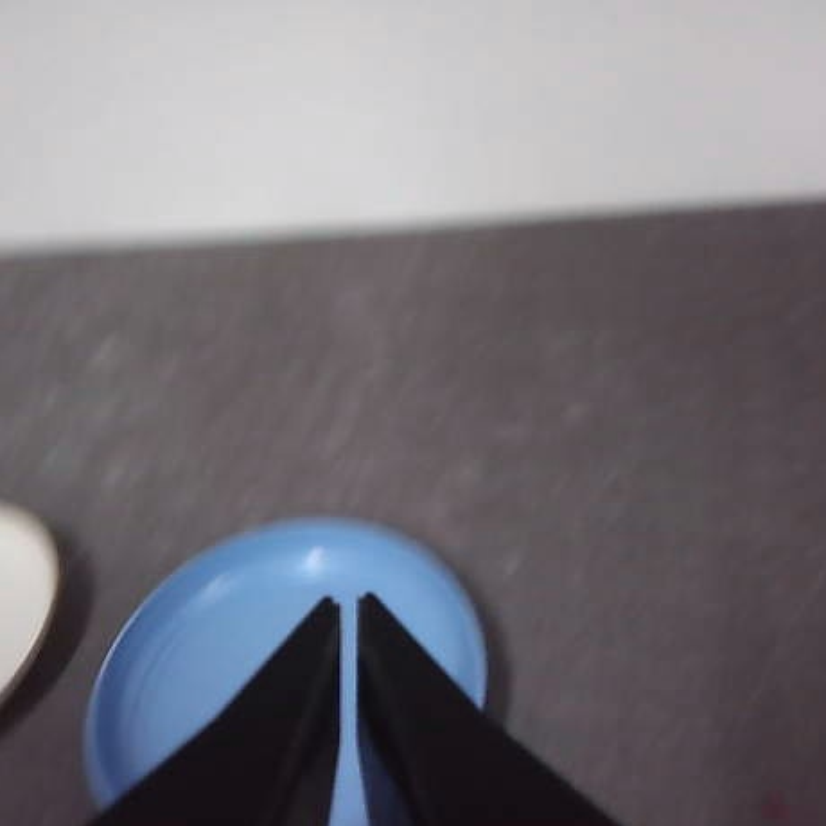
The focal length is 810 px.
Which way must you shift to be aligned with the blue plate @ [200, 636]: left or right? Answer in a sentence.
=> With respect to the fingers, the blue plate @ [200, 636] is located on the left.
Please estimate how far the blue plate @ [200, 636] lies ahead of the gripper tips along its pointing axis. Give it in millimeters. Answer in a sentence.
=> The approach-axis offset between the TCP and the blue plate @ [200, 636] is 275 millimeters.
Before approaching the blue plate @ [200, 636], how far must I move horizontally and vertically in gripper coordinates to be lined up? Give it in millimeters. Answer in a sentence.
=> Aligning the claw with the blue plate @ [200, 636] in the gripper frame takes 81 millimeters to the left and 200 millimeters down.
